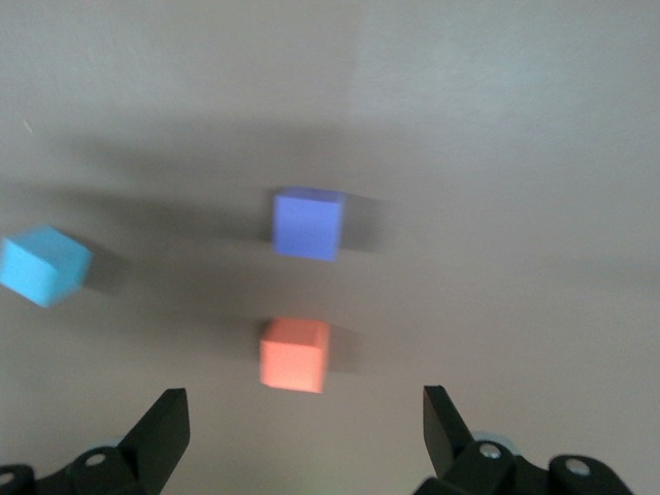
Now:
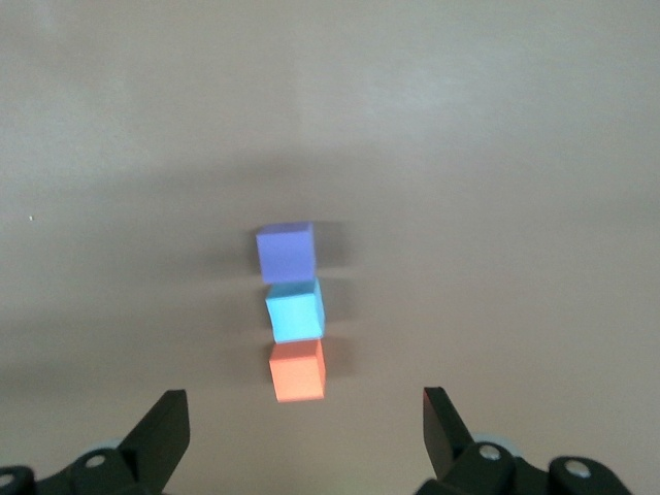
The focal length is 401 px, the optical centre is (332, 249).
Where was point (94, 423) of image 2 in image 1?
[67, 365]
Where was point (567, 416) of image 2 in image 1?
hidden
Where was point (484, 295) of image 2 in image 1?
[521, 315]
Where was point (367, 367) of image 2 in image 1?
[371, 368]
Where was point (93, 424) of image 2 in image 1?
[66, 366]
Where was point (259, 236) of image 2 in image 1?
[280, 198]
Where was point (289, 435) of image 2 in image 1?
[270, 421]
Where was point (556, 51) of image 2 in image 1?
out of view
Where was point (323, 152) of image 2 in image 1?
[371, 113]
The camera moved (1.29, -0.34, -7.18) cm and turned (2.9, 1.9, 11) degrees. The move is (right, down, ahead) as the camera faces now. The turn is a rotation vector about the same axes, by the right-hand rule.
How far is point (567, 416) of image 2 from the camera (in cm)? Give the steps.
Match in image 1: hidden, so can't triangulate
Depth ≈ 58.9 cm
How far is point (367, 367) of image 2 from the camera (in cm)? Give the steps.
Match in image 1: (371, 368)
Lens distortion: small
With the camera's turn undone = (371, 368) rotated by (-2.9, -1.9, -11) degrees = (382, 381)
Shift in x = 382 - 367 = 15 px
Pixels from centre = 382 - 332 = 50 px
Depth = (focal length × move right - pixels from centre × move ahead) / shift = (401 × 1.29 - 50 × (-7.18)) / 15 = (517.29 - (-359)) / 15 = 876.29 / 15 = 58.4 cm
